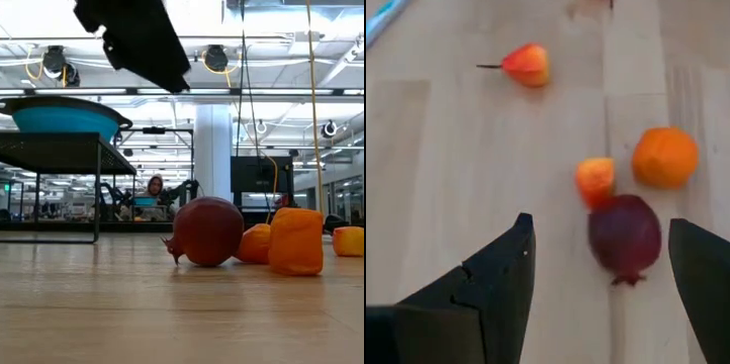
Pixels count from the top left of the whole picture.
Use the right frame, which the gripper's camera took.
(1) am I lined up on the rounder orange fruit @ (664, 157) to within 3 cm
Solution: Nope.
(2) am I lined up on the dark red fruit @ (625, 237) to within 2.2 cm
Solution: Nope.
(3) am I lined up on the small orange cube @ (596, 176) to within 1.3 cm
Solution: Nope.
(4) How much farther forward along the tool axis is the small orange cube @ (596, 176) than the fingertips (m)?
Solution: ~0.114 m.
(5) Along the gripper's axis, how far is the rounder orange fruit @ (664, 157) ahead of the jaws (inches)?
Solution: ~4.3 in.
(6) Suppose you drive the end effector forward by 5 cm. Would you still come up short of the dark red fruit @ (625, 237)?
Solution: Yep.
